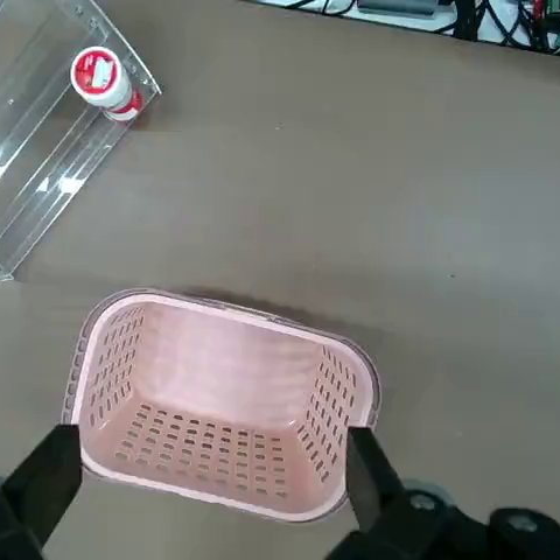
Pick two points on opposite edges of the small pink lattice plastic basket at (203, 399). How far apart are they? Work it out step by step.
True span ≈ 19.1 cm
Edges: (198, 498), (243, 308)
Span in pixels = √((243 - 198)² + (498 - 308)²) = 195 px
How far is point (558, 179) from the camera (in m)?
0.59
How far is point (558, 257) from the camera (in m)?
0.60
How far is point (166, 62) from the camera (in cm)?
57.4
